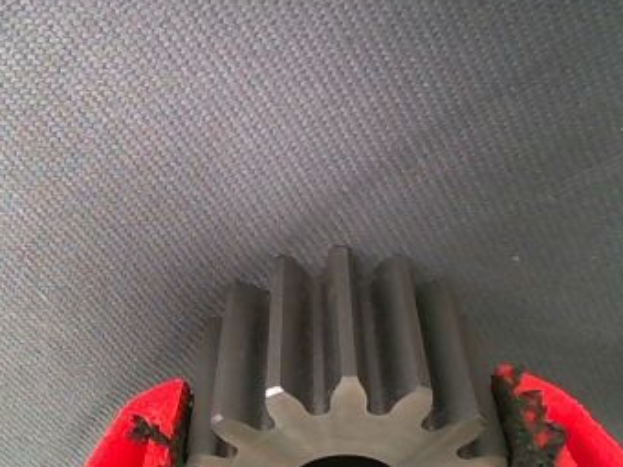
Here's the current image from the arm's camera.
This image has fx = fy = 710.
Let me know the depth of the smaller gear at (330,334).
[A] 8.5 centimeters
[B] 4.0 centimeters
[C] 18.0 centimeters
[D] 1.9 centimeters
A
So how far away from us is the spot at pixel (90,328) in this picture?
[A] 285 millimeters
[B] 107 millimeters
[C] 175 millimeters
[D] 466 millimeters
B
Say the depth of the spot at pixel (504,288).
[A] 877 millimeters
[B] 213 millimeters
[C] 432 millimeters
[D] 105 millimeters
D
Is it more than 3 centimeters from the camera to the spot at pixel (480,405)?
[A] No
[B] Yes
B
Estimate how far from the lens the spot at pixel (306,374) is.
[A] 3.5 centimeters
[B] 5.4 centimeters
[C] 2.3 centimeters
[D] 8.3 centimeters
D
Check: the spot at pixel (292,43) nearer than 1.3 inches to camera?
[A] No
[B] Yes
A
